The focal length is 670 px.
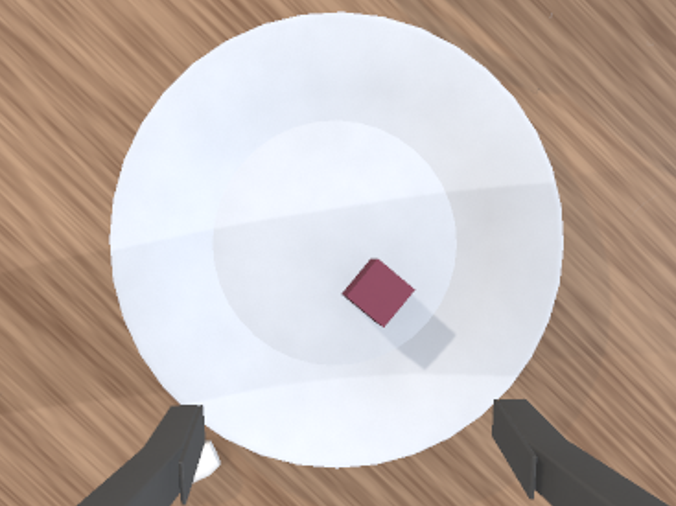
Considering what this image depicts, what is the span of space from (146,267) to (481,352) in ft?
0.56

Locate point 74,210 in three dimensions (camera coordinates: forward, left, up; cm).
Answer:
(33.3, 13.4, 2.1)

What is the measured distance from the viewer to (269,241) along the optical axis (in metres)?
0.34

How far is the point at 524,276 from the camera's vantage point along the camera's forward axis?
33.7 centimetres

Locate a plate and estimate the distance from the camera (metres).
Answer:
[301,218], 0.340 metres

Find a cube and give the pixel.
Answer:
(378,291)

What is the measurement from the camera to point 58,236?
13.05 inches

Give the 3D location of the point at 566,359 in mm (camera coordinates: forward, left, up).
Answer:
(358, -120, -57)

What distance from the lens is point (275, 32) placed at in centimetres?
32.1

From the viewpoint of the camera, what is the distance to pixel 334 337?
13.44 inches

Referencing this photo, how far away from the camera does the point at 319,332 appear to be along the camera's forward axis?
0.34 meters

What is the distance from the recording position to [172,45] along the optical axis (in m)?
0.34

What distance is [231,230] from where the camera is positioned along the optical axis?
13.26 inches
